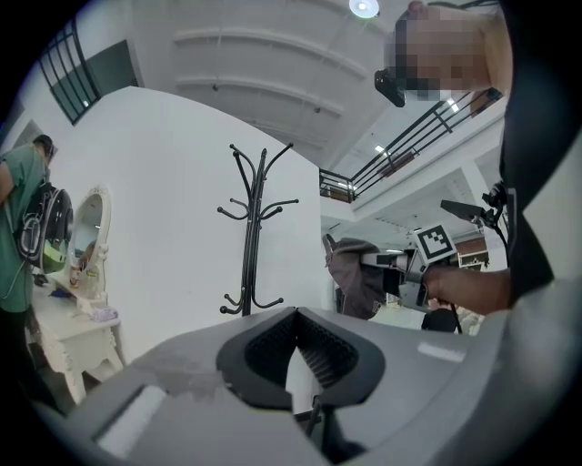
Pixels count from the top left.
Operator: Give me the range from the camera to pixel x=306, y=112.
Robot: That's 137.2 inches.
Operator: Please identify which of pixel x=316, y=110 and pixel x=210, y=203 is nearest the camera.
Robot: Pixel x=210, y=203 sits closer.
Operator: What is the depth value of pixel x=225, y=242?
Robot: The depth is 29.1 inches.
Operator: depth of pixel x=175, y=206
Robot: Its depth is about 26.8 inches.
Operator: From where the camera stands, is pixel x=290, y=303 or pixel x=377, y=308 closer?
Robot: Pixel x=377, y=308 is closest.
